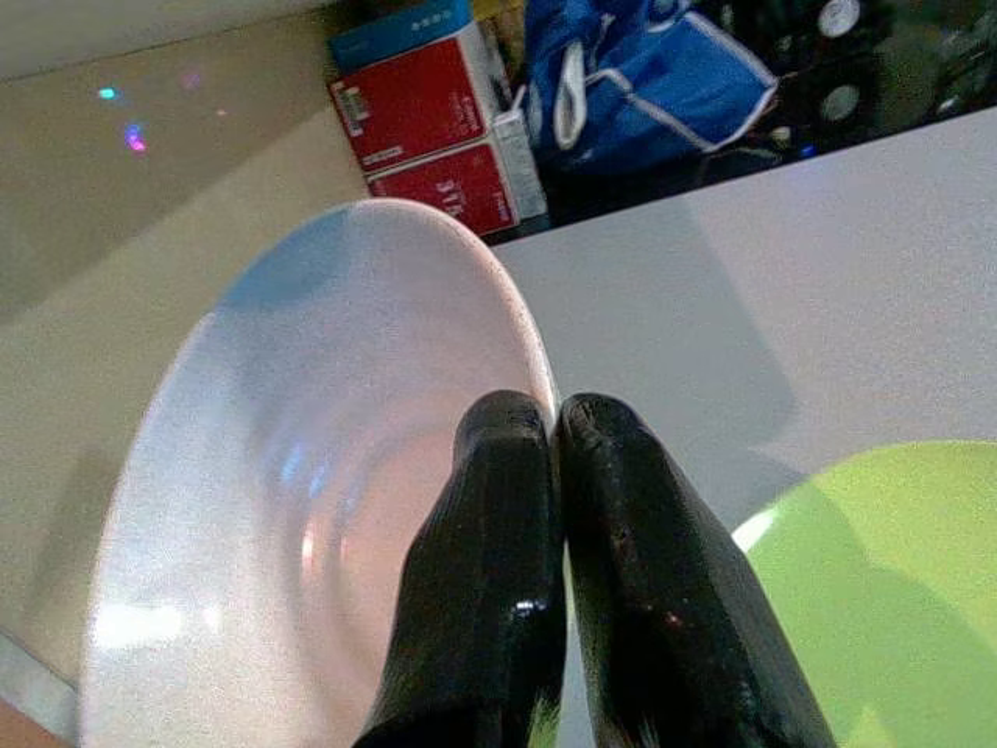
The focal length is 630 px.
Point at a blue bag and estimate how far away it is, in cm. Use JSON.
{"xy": [639, 84], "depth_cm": 68.1}
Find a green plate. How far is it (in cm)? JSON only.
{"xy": [874, 560], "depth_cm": 23.4}
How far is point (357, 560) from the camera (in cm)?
18.5
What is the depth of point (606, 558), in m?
0.07
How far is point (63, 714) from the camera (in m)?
0.24
